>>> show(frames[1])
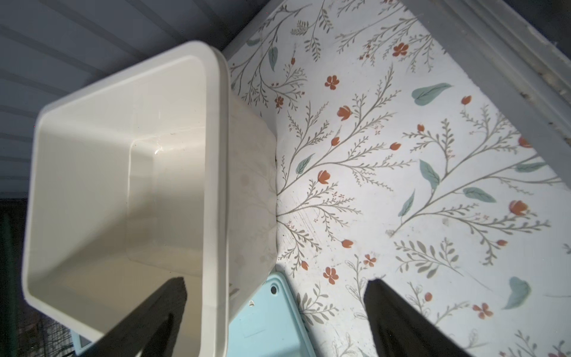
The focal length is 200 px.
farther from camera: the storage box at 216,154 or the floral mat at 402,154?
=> The floral mat
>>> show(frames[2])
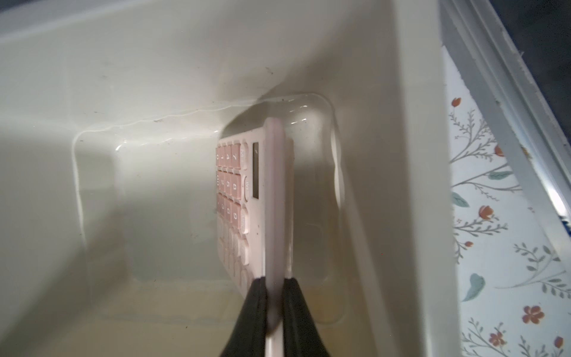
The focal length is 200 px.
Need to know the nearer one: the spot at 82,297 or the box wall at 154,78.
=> The box wall at 154,78
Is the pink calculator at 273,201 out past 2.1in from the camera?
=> Yes
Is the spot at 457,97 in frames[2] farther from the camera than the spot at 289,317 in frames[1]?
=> No
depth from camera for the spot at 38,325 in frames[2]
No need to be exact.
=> 7in
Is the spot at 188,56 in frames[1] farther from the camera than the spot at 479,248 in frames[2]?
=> No
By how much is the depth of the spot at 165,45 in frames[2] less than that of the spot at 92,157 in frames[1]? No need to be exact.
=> 7in
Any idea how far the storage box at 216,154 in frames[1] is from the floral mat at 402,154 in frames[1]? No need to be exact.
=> 7in
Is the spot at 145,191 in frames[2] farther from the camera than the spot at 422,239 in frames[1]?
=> Yes
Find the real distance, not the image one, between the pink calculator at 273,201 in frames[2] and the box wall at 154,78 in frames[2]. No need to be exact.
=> 4in
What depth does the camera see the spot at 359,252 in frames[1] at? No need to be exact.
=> 9in
